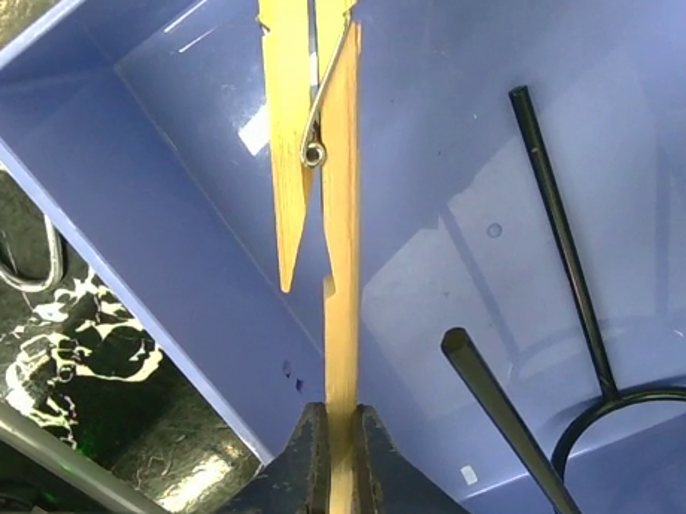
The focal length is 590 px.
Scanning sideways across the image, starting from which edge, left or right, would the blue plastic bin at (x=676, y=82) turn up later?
left
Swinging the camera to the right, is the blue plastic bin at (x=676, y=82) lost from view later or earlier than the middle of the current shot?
later
